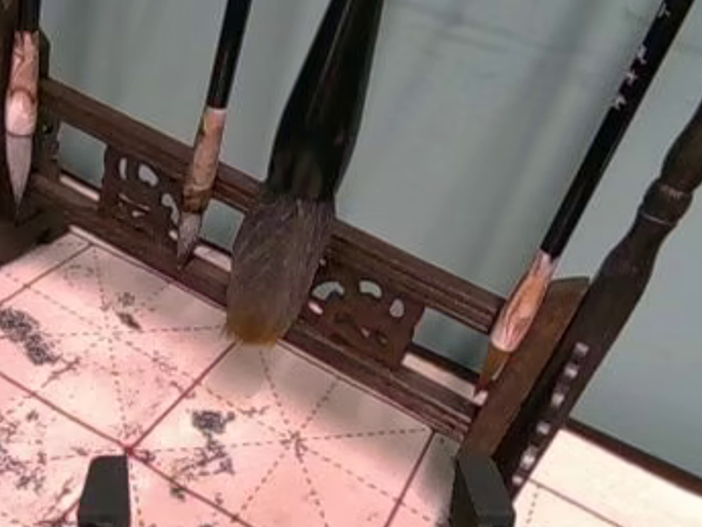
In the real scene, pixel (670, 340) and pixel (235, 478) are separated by 8 inches, point to point.
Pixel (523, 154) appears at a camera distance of 15 inches.
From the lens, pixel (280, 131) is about 10 inches away.
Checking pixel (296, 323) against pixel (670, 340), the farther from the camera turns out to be pixel (670, 340).
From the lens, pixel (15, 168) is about 12 inches away.
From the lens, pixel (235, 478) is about 12 inches away.
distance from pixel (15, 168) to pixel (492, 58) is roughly 8 inches
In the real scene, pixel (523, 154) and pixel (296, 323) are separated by 5 inches, point to point.
